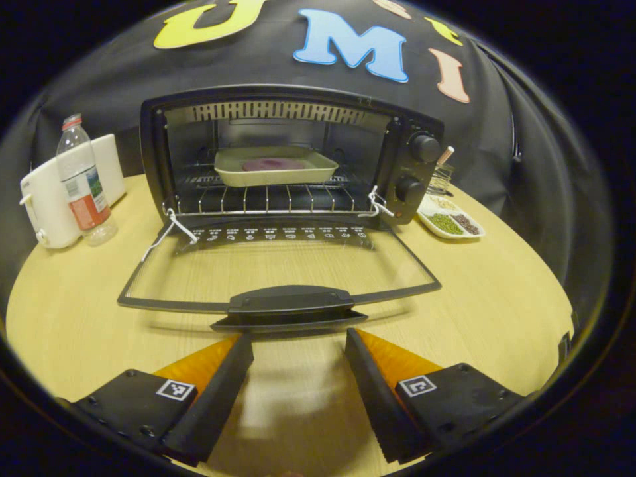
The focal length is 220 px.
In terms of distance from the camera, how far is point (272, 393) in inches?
4.60

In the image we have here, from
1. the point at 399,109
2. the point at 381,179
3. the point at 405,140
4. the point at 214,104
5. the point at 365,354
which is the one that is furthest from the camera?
the point at 381,179

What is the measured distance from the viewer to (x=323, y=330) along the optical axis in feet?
0.573

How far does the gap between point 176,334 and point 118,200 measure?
0.421 m

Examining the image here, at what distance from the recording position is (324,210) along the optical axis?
0.912 ft

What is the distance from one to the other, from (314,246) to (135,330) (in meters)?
0.239

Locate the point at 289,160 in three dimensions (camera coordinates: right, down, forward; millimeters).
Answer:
(-44, -145, 323)

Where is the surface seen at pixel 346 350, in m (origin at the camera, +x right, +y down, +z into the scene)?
(0.025, 0.099, 0.144)

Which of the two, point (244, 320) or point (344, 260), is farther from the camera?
point (344, 260)

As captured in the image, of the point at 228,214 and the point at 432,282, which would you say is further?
the point at 228,214

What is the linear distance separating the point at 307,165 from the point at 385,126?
0.148 m

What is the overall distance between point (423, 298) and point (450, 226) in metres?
0.215

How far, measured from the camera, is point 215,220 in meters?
0.235

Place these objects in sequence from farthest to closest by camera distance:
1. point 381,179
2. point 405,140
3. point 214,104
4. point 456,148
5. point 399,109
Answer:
point 456,148, point 381,179, point 405,140, point 399,109, point 214,104

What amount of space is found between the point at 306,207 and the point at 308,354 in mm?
197

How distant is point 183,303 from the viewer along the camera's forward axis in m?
0.126

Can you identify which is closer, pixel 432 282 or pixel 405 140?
pixel 432 282

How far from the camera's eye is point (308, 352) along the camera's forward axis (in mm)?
153

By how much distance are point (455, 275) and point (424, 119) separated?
0.242 m

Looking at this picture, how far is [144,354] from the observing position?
0.365ft

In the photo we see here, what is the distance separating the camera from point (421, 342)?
171 mm

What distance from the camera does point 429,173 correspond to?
0.840 feet

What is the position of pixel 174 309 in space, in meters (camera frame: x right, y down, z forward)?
(-0.102, 0.059, 0.120)
